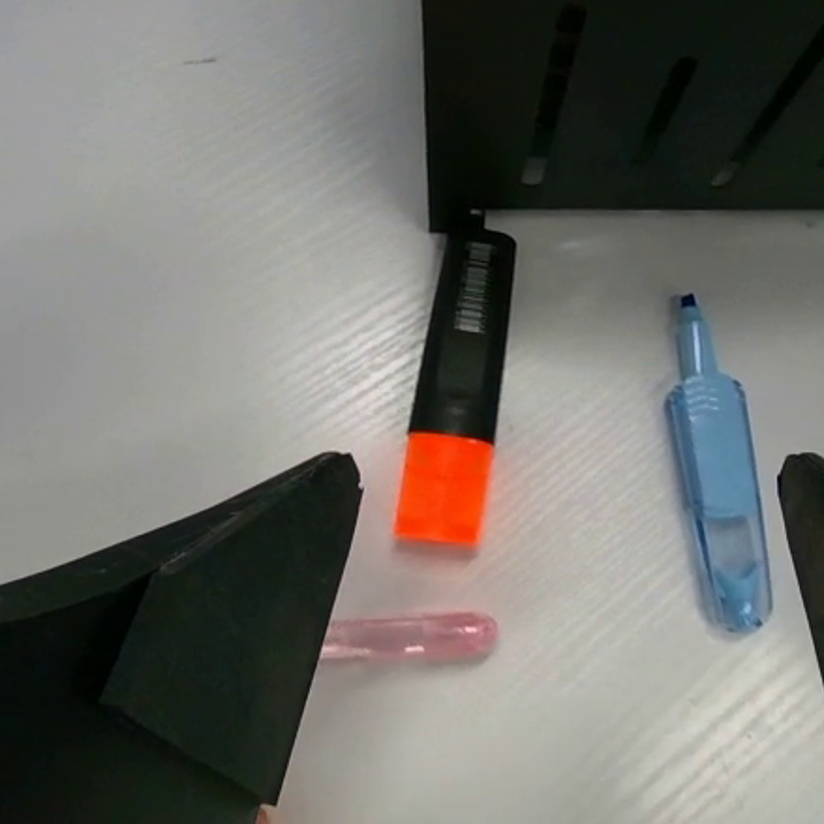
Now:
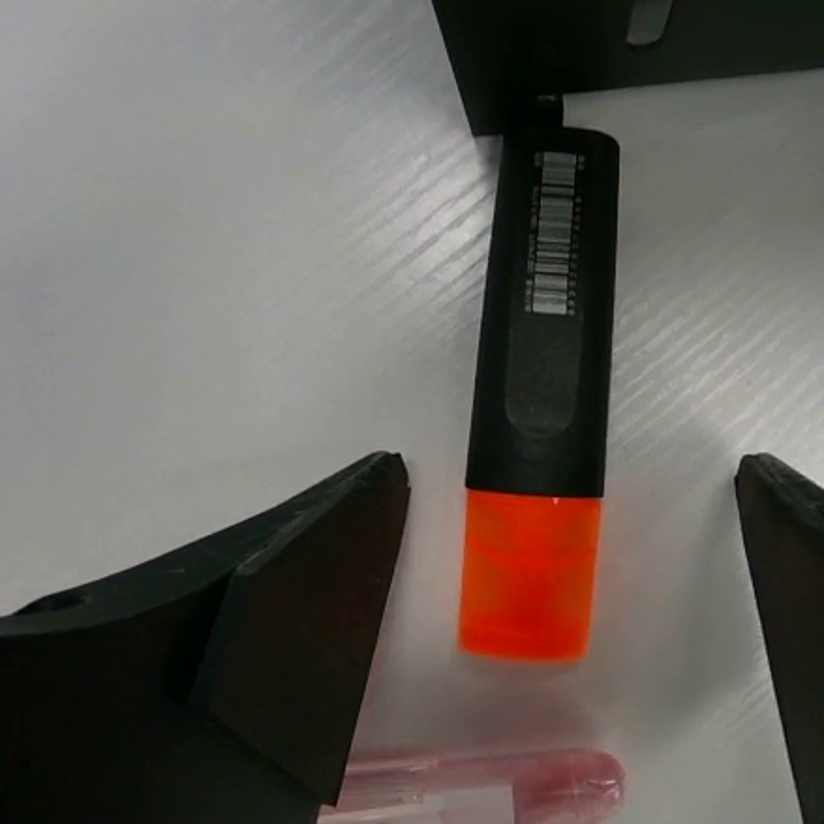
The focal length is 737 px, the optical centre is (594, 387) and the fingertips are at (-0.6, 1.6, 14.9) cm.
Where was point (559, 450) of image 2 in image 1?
[469, 410]
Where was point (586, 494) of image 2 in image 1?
[484, 439]
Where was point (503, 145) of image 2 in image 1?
[447, 238]
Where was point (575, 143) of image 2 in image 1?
[491, 238]
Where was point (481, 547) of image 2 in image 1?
[415, 468]
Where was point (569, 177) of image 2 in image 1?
[486, 256]
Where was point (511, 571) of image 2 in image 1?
[434, 484]
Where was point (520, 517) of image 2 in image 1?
[443, 449]
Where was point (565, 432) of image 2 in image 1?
[474, 400]
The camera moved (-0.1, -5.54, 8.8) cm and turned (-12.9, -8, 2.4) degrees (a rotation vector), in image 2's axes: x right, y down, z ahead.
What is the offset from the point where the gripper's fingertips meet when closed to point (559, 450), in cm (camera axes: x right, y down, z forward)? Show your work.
Same point in image 1: (469, 410)
Lens distortion: small
Without the rotation = (469, 410) rotated by (12.9, 8, -2.4) degrees = (570, 246)
Parallax in y = 246 − 450 = -204 px
Pixels from centre = 246 − 387 = -141 px
Depth = (focal length × move down − pixels from centre × move ahead) / parallax = (737 × (-5.54) − (-141) × 8.8) / (-204) = (-4082.98 − (-1240.8)) / (-204) = -2842.18 / (-204) = 13.9 cm
Right of the camera = (x − centre x) × depth / focal length = (559 − 594) × 13.9 / 737 = -0.7 cm
Down from the camera = (y − centre y) × depth / focal length = (450 − 387) × 13.9 / 737 = 1.2 cm
From the fingertips = (right, down, depth) − fingertips = (-0.7, 1.2, 13.9) − (-0.6, 1.6, 14.9) = (-0.1, -0.4, -1.0) cm
Between the fingers? maybe
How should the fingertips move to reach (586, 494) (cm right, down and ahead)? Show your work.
Same point in image 1: (484, 439)
Lens distortion: small
Without the rotation = (484, 439) rotated by (12.9, 8, -2.4) degrees = (586, 275)
Parallax in y = 275 − 494 = -219 px
Pixels from centre = 275 − 387 = -112 px
Depth = (focal length × move down − pixels from centre × move ahead) / parallax = (737 × (-5.54) − (-112) × 8.8) / (-219) = (-4082.98 − (-985.6)) / (-219) = -3097.38 / (-219) = 14.1 cm
Right of the camera = (x − centre x) × depth / focal length = (586 − 594) × 14.1 / 737 = -0.2 cm
Down from the camera = (y − centre y) × depth / focal length = (494 − 387) × 14.1 / 737 = 2.0 cm
From the fingertips = (right, down, depth) − fingertips = (-0.2, 2.0, 14.1) − (-0.6, 1.6, 14.9) = (0.4, 0.4, -0.8) cm
Between the fingers? yes
